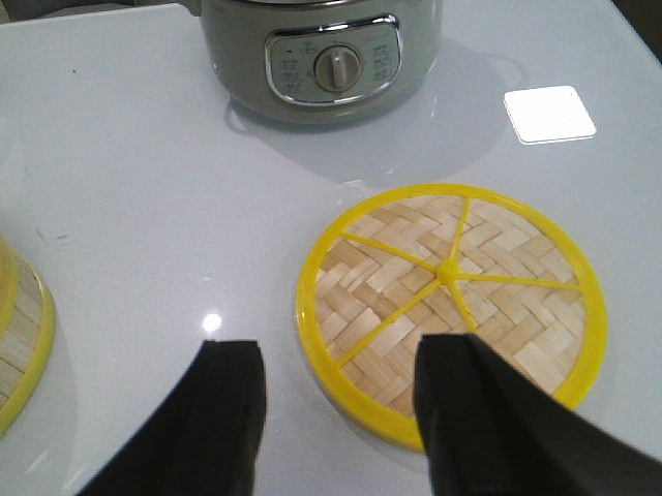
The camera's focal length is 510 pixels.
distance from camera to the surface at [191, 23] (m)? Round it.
about 0.67 m
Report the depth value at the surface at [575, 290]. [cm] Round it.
about 37 cm
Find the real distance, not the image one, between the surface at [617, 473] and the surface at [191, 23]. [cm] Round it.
about 71 cm
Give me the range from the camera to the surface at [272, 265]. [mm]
about 431 mm
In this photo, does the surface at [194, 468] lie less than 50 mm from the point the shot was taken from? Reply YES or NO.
NO
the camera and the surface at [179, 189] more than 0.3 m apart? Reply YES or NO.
YES
